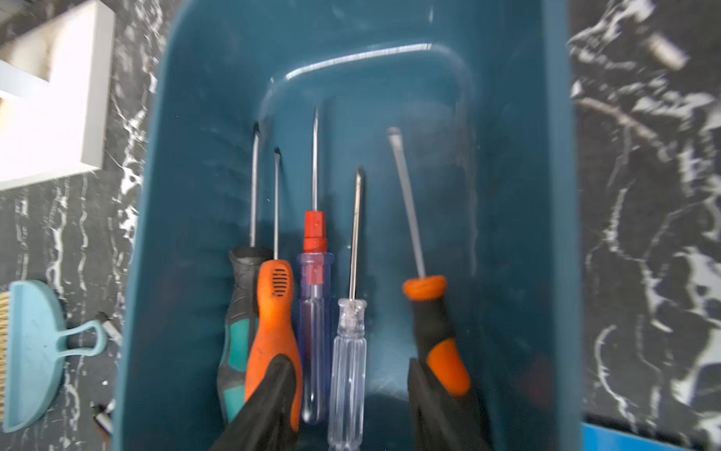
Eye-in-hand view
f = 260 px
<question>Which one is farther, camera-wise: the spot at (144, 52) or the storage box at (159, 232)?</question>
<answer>The spot at (144, 52).</answer>
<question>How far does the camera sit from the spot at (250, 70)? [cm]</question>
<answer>16.3 cm.</answer>
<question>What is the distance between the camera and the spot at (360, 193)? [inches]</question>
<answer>6.2 in.</answer>
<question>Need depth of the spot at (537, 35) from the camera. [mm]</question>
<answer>84 mm.</answer>
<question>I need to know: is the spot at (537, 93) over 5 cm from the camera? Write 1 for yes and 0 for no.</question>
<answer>1</answer>
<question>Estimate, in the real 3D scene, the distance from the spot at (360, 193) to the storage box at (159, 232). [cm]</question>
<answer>10.6 cm.</answer>
